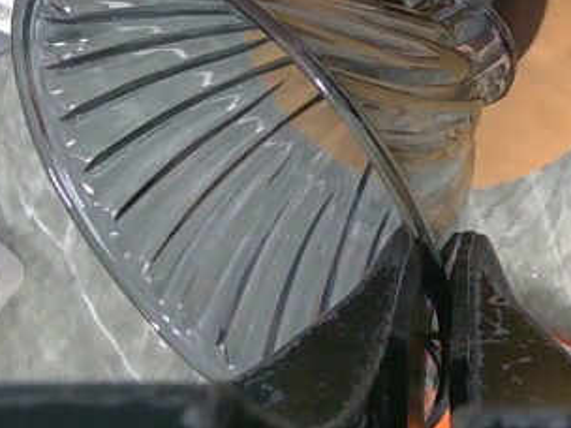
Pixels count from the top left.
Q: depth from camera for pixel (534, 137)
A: 226 millimetres
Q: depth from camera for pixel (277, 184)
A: 173 millimetres
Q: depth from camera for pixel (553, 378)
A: 78 millimetres
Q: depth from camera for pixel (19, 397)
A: 39 millimetres
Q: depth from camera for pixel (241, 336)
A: 174 millimetres
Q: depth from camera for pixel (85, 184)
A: 176 millimetres
